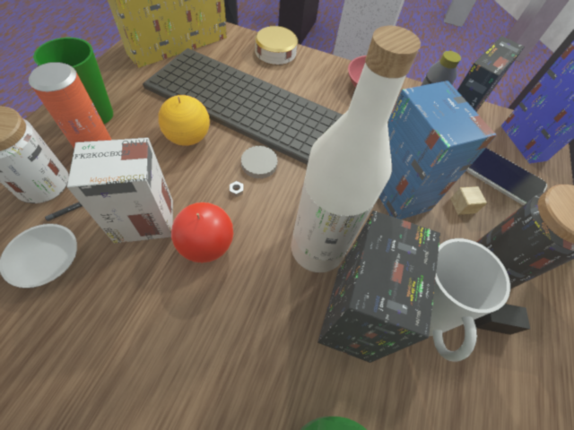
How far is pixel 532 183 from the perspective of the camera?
545 millimetres

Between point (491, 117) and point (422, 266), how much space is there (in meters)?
0.503

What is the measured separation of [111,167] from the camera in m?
0.345

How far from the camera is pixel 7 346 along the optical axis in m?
0.367

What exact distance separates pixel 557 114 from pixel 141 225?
64.3cm

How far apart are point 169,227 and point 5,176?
201mm

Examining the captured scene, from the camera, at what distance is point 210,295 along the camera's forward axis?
414 millimetres

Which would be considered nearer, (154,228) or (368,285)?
(368,285)

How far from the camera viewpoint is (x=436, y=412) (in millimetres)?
368

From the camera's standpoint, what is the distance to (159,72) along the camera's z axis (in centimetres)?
60.3

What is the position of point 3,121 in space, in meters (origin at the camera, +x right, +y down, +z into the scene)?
(-0.328, -0.108, 0.380)

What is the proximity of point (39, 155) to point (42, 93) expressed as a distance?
7.5 centimetres

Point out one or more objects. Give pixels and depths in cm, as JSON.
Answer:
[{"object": "can", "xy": [68, 103], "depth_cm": 41.6}, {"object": "box", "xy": [122, 189], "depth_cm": 34.7}, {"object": "phone", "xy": [507, 176], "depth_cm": 54.8}, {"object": "block", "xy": [505, 320], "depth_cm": 39.2}]

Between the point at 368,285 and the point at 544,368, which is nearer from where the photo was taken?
the point at 368,285

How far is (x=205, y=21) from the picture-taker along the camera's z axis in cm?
64.0

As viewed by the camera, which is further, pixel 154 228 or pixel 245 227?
pixel 245 227

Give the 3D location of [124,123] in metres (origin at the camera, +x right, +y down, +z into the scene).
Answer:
(-0.273, -0.154, 0.551)

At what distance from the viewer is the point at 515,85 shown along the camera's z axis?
208.6cm
